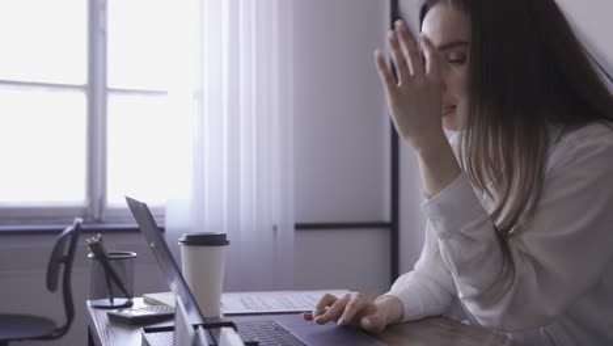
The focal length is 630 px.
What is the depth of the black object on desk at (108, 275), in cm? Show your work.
Opposite edges: (99, 233), (99, 308)
True span ≈ 15.7 cm
Span in pixels = 308 - 233 = 75 px
Depth = focal length * true span / span in pixels = 630 * 15.7 / 75 = 131.9 cm
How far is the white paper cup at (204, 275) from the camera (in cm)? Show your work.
Opposite edges: (207, 232), (207, 319)
True span ≈ 16.0 cm
Span in pixels = 319 - 232 = 87 px
Depth = focal length * true span / span in pixels = 630 * 16.0 / 87 = 115.9 cm
